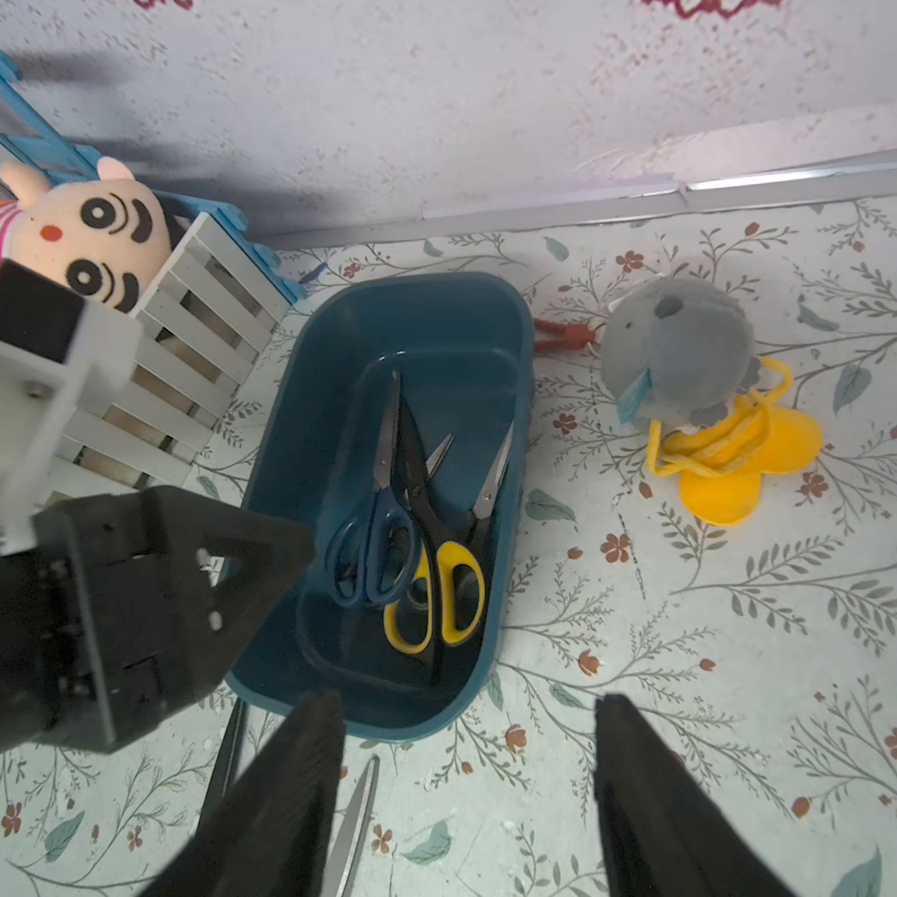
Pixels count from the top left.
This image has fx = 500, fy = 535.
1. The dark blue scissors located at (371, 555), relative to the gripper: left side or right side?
left
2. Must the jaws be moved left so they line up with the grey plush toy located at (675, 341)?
no
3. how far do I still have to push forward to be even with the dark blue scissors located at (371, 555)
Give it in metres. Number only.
0.19
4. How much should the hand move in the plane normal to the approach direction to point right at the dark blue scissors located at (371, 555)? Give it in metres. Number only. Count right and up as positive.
(-0.06, -0.11)
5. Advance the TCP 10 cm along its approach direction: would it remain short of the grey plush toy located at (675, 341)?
yes
